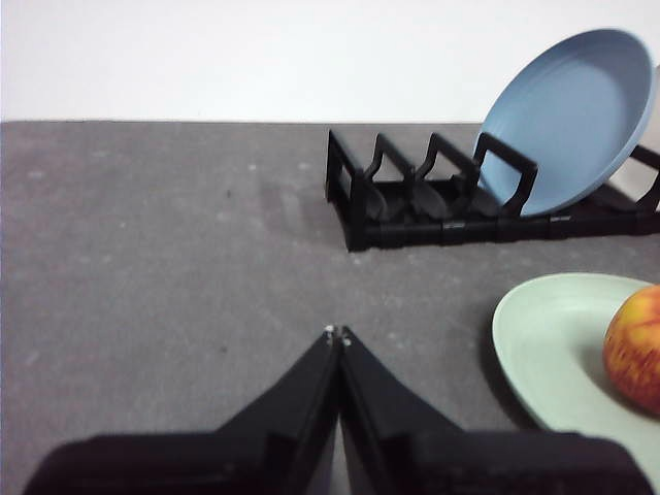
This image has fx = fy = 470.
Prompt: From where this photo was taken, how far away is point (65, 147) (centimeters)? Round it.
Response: approximately 59 centimeters

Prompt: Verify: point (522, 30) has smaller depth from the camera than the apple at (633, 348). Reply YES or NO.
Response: NO

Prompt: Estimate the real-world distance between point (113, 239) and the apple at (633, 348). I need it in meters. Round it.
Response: approximately 0.40 meters

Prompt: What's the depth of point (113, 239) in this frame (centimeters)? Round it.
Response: approximately 41 centimeters

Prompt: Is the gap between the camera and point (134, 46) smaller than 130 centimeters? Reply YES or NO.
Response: YES

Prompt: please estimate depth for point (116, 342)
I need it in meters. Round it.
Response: approximately 0.31 meters

